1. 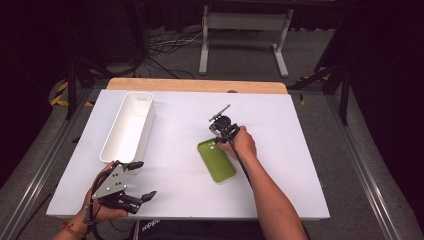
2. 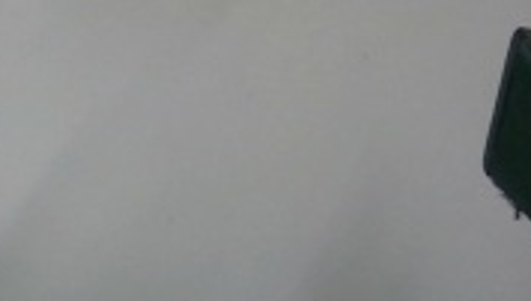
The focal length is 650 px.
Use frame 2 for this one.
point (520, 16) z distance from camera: 229 millimetres.
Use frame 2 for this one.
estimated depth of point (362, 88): 212 millimetres.
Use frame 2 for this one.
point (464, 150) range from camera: 197 millimetres.
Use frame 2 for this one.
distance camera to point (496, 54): 218 millimetres.
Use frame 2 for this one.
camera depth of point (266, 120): 206 millimetres.
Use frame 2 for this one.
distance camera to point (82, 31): 235 millimetres.
